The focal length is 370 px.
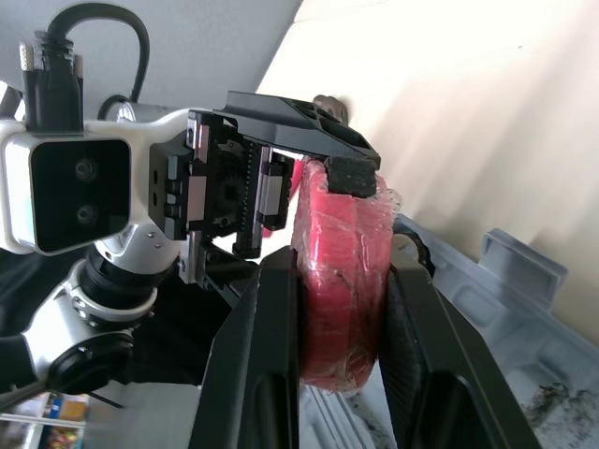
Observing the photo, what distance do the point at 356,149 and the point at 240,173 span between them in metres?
0.080

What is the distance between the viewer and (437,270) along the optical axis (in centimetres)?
21.2

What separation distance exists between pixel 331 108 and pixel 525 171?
0.739 ft

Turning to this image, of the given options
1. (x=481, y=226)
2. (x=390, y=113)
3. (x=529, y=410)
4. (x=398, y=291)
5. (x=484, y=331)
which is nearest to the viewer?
(x=398, y=291)

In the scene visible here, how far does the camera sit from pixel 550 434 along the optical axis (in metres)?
0.147

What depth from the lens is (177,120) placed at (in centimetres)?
17.4

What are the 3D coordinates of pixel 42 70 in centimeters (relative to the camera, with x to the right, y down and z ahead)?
(-9.1, -5.6, 12.8)

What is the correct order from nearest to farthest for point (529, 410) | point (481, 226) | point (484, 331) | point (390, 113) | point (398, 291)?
point (398, 291), point (529, 410), point (484, 331), point (481, 226), point (390, 113)

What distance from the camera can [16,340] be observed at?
289mm

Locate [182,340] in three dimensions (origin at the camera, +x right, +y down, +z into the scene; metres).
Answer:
(-0.264, 0.256, 0.823)

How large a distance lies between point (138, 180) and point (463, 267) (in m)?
0.172

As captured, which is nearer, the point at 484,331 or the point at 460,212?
the point at 484,331

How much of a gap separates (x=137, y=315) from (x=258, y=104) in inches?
9.20

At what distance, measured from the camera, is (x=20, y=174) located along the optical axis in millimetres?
126

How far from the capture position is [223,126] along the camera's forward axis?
0.151 meters

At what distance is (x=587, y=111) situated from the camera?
18.4 cm

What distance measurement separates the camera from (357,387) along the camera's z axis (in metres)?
0.080

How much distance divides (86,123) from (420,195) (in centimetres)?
20.5

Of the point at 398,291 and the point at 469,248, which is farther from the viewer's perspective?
the point at 469,248

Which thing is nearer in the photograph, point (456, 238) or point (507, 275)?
point (507, 275)

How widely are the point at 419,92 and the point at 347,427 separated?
25.9 centimetres

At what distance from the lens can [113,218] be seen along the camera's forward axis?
0.500 ft

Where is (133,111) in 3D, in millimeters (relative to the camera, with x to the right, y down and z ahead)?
(-92, -65, 201)
